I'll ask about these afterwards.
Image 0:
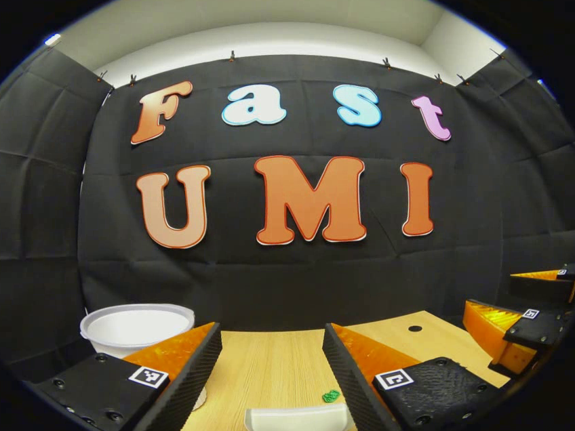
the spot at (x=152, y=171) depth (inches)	24.3
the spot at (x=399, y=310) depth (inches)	26.1
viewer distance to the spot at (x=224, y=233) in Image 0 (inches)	24.6
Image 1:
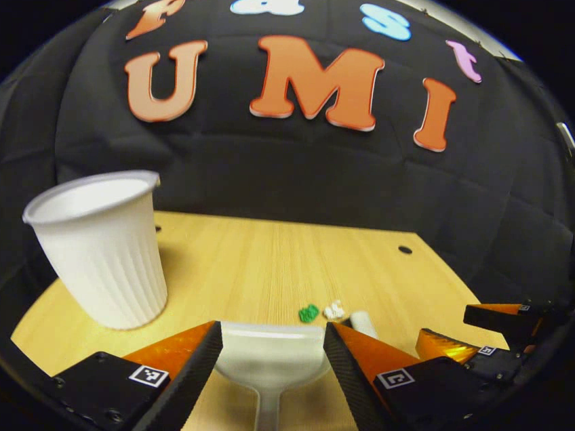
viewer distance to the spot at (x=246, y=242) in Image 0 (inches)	24.8
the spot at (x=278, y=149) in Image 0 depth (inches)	25.9
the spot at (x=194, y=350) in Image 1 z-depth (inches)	3.3
